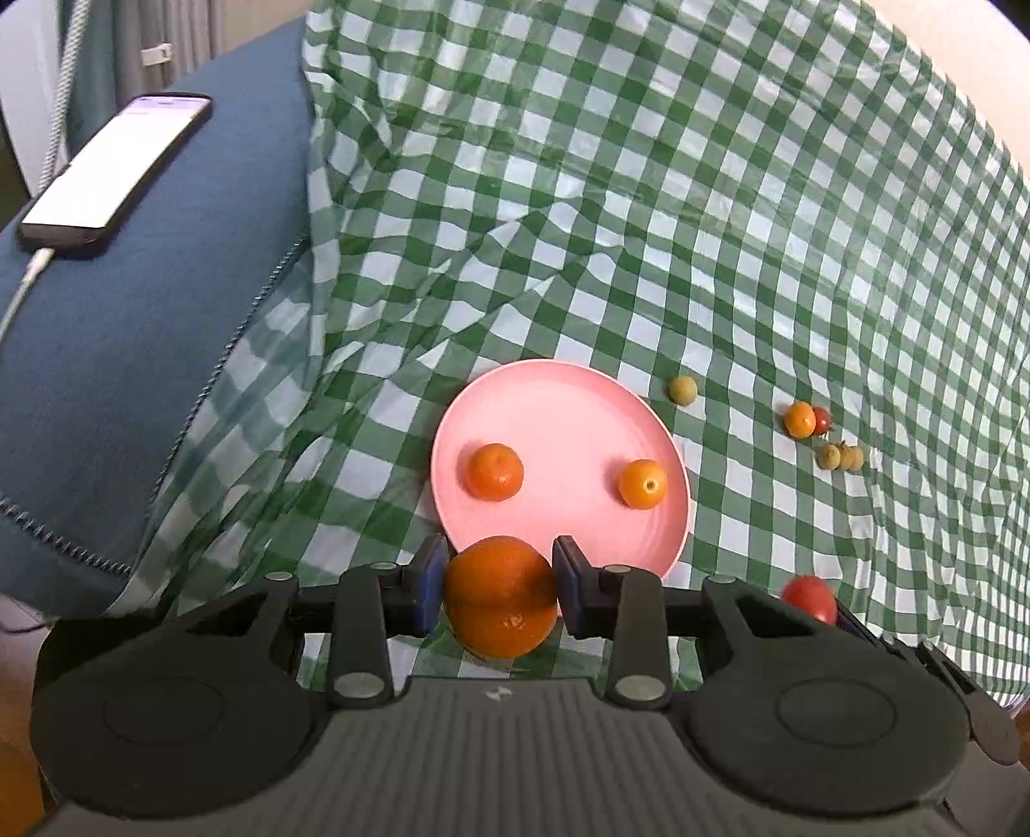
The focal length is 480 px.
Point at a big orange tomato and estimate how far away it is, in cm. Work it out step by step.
Pixel: (645, 481)
Edges: (643, 460), (643, 509)
Size in pixels = 509 − 460 = 49 px
Real size ≈ 3.7 cm
Depth = focal length × real size ÷ size in pixels = 480 × 3.7 ÷ 49 = 36.2 cm
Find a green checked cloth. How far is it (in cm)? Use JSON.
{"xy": [756, 199], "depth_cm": 48.8}
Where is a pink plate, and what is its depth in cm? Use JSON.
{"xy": [573, 425], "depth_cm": 37.0}
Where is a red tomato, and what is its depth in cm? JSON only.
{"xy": [810, 594], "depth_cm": 16.8}
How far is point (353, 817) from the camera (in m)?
0.035
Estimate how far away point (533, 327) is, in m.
0.416
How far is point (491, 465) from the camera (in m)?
0.312
